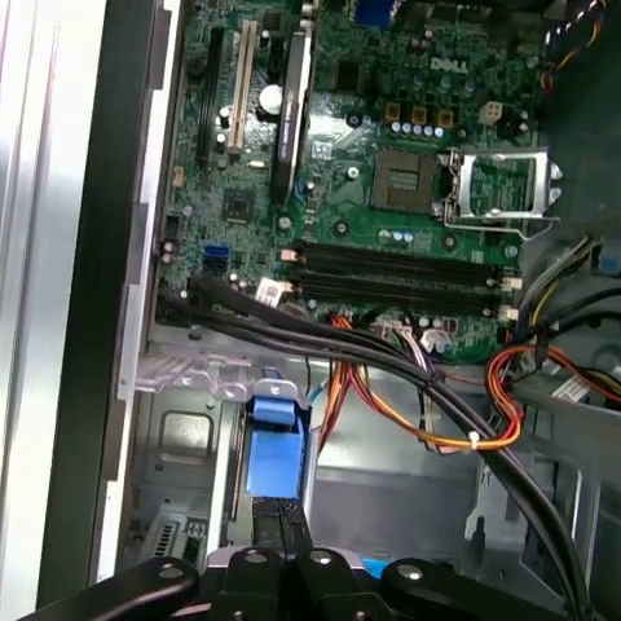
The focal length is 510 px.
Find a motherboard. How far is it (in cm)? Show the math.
Location: (359, 168)
Edge pixels: (172, 152), (551, 192)
Size in the image = sqrt((551 - 172)^2 + (192 - 152)^2) = 381 px
Physical size ≈ 25.0 cm
Distance from the camera = focal length * physical size / size in the image = 510 * 25.0 / 381 = 33.5 cm
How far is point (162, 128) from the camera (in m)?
0.199
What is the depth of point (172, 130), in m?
0.350
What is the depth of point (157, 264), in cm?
35.0
